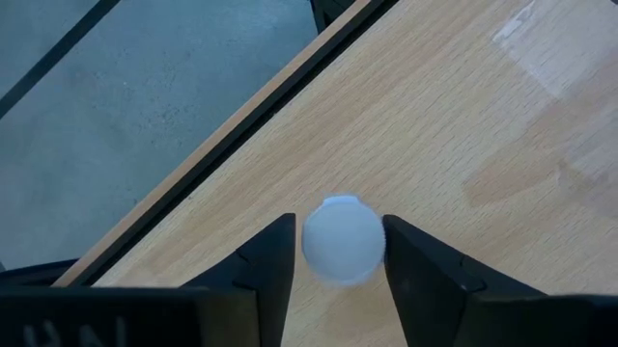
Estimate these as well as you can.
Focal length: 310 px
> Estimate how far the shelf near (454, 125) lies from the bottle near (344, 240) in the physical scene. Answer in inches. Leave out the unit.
4
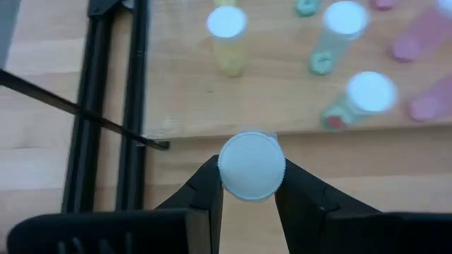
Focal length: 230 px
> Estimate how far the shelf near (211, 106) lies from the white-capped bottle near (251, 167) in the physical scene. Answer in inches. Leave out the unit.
5
